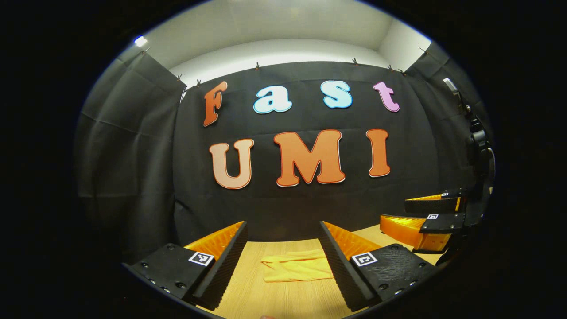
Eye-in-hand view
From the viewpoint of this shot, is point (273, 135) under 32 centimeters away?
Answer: No
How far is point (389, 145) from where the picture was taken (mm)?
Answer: Approx. 708 millimeters
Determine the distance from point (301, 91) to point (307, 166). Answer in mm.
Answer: Approx. 539 millimeters
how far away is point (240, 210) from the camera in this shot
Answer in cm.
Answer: Approx. 78.7 centimeters
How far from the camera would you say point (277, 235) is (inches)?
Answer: Approx. 30.2 inches
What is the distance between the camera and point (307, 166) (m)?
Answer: Approx. 0.760 meters
